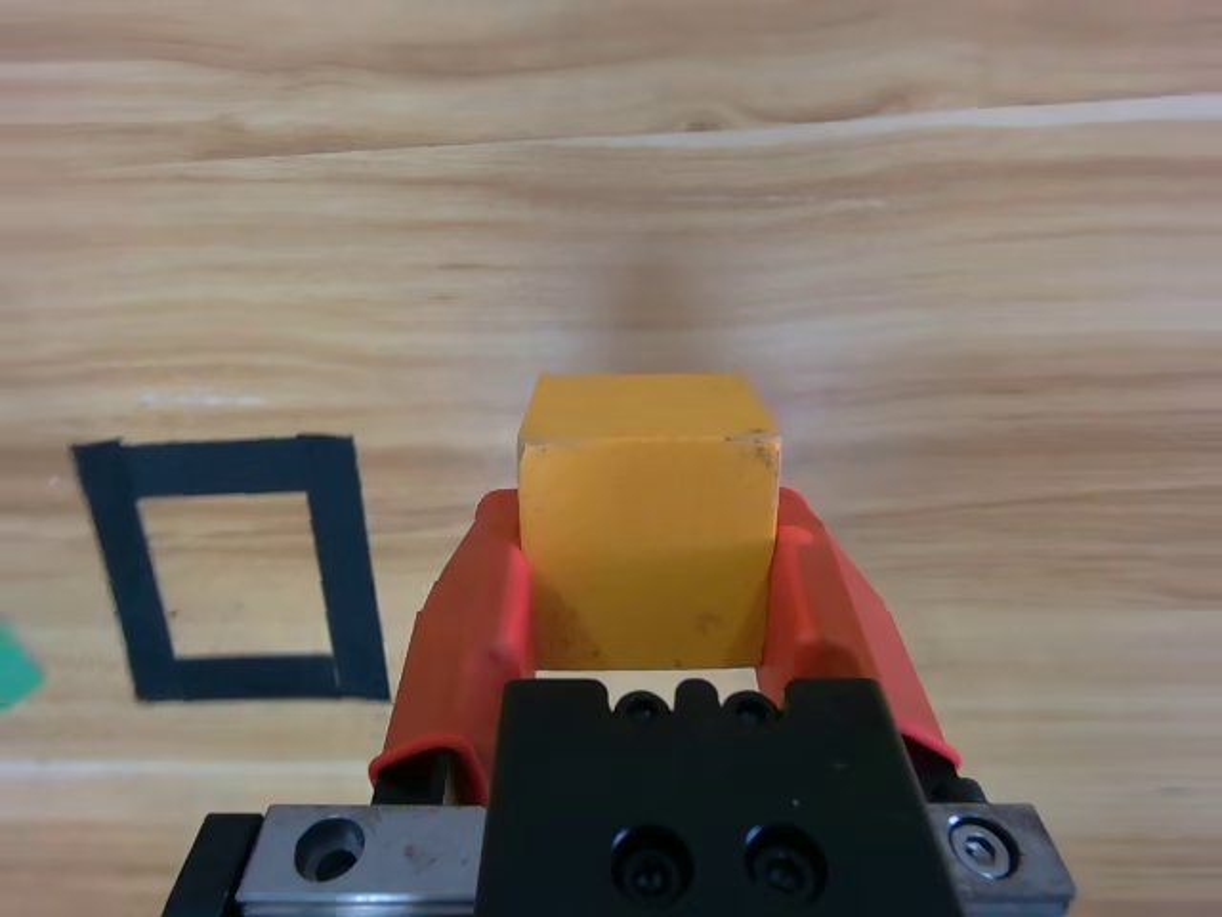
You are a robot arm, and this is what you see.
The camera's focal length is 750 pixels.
required jaw opening for the rectangular block at 646,472 (millimetres)	41
